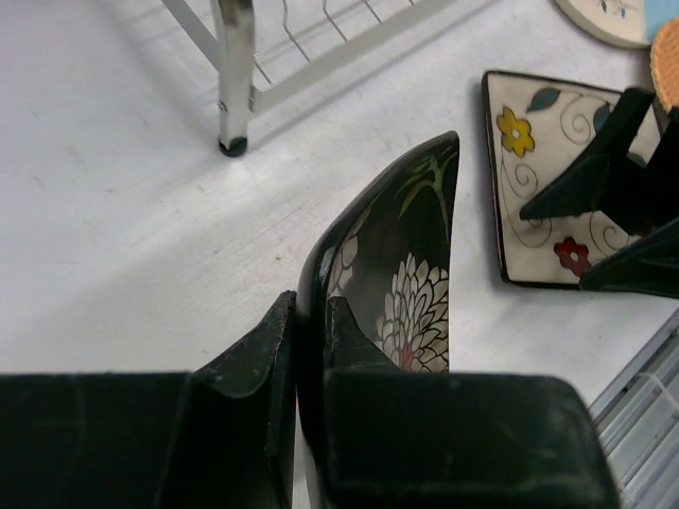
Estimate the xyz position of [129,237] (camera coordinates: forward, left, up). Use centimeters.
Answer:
(30.5, 14.9, 1.6)

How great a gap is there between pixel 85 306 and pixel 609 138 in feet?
1.320

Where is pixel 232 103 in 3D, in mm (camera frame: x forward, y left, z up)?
(270, 64, 101)

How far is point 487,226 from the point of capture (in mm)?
381

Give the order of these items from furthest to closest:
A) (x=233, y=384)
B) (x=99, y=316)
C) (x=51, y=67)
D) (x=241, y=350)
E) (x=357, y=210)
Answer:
(x=51, y=67)
(x=99, y=316)
(x=357, y=210)
(x=241, y=350)
(x=233, y=384)

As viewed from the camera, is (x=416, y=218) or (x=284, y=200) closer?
(x=416, y=218)

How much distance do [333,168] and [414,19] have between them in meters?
0.136

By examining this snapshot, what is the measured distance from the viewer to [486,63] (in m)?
0.421

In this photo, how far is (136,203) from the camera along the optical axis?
311mm

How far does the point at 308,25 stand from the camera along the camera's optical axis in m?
0.377

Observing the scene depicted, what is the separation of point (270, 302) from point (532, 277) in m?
0.227

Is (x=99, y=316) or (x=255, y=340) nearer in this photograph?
(x=255, y=340)

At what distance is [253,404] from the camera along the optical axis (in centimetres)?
5.2

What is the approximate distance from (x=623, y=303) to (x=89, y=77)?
0.514 m

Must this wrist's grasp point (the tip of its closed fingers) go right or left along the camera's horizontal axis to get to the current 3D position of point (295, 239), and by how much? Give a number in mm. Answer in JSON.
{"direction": "left", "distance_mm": 24}

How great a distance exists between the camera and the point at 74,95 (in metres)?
0.315

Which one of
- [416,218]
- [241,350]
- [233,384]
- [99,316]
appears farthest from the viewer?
[99,316]

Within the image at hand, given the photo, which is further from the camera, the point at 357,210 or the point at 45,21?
the point at 45,21

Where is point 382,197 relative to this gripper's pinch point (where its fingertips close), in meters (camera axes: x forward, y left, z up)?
(0.018, -0.026, 0.041)

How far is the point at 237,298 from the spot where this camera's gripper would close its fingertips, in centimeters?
17.9

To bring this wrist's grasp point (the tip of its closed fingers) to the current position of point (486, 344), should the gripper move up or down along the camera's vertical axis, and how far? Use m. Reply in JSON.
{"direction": "down", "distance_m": 0.057}

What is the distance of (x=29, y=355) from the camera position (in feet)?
0.902

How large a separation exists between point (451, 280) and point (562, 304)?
115 millimetres

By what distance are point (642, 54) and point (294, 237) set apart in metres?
0.469

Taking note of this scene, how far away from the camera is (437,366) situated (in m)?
0.293

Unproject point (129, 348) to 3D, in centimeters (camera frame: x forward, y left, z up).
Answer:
(29.1, 14.2, -6.3)

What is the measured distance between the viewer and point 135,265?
302 millimetres
